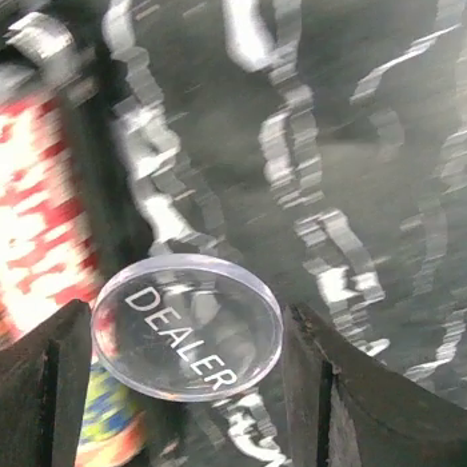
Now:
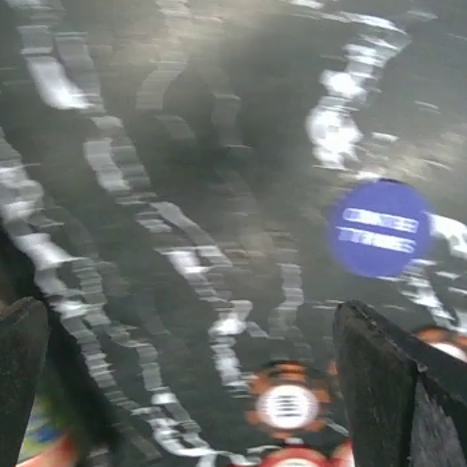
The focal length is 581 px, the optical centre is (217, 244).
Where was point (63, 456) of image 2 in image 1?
[130, 443]
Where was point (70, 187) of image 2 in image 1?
[222, 162]
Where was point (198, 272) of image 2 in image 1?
[343, 300]
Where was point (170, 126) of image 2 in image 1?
[378, 124]
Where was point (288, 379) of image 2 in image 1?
hidden
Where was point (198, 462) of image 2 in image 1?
[265, 465]
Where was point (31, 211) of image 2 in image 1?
[161, 169]
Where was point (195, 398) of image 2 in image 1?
[286, 411]
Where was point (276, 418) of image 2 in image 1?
hidden
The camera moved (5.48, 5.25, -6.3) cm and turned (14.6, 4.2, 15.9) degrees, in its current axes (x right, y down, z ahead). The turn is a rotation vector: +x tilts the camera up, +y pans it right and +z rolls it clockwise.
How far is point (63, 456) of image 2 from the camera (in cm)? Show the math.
Same point in image 1: (130, 443)
Lens distortion: small
With the camera's turn undone = (130, 443) rotated by (-14.6, -4.2, -15.9) degrees = (161, 657)
Shift in y = 657 − 456 = 201 px
Pixels from centre = 657 − 244 = 413 px
Depth = (focal length × move down − pixels from centre × move ahead) ÷ shift = (581 × 5.25 − 413 × (-6.3)) ÷ 201 = (3050.25 − (-2601.9)) ÷ 201 = 5652.15 ÷ 201 = 28.1 cm
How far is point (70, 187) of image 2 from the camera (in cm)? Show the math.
Same point in image 1: (222, 162)
Lens distortion: small
With the camera's turn undone = (222, 162) rotated by (-14.6, -4.2, -15.9) degrees = (178, 317)
Shift in y = 317 − 187 = 130 px
Pixels from centre = 317 − 244 = 73 px
Depth = (focal length × move down − pixels from centre × move ahead) ÷ shift = (581 × 5.25 − 73 × (-6.3)) ÷ 130 = (3050.25 − (-459.9)) ÷ 130 = 3510.15 ÷ 130 = 27.0 cm
